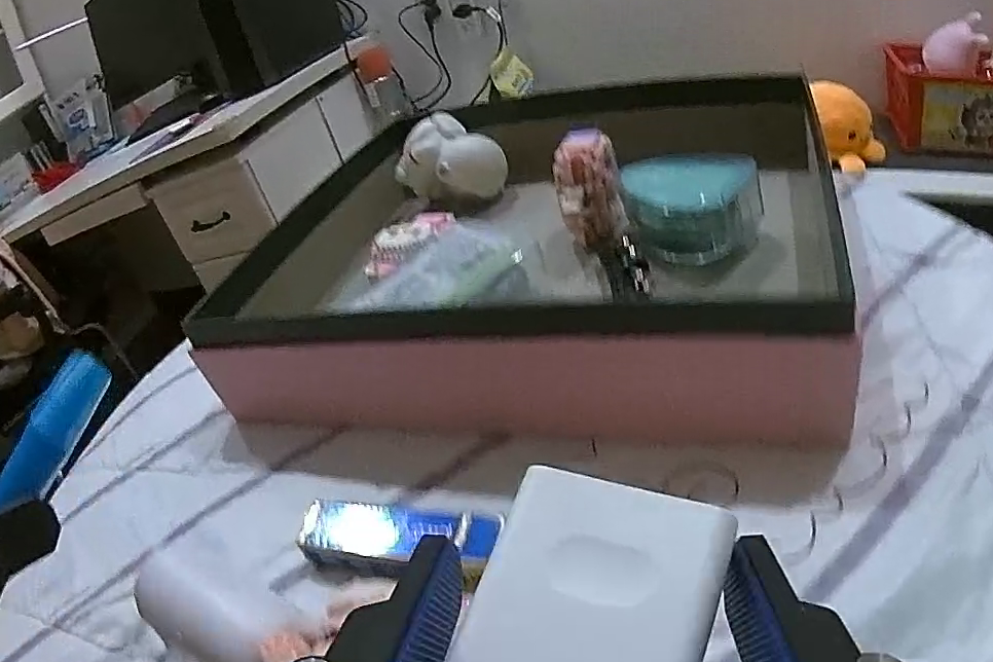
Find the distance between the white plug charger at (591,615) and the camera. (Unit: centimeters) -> I'd say 9.4 cm.
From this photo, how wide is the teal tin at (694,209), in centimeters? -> Somewhere near 6.4 cm.
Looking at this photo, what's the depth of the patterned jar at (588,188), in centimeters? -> 29.7 cm or so.
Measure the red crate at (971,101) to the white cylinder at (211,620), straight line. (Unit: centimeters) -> roughly 123.2 cm
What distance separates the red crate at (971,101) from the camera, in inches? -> 35.1 in.
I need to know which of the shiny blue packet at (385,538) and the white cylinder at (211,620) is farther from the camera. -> The shiny blue packet is the more distant one.
